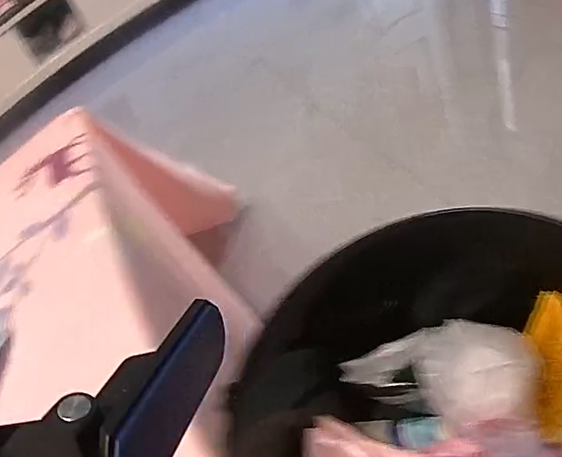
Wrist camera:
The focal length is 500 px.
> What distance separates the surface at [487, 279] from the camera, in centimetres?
Close to 26.4 centimetres.
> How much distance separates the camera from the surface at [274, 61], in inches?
That's 49.3 inches.
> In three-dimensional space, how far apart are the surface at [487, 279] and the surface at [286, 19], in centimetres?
Roughly 130.1 centimetres.
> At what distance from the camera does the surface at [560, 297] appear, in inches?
Somewhere near 9.7 inches.
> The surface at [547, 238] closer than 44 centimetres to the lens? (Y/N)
Y
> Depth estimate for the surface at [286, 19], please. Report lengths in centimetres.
The depth is 138.9 centimetres.
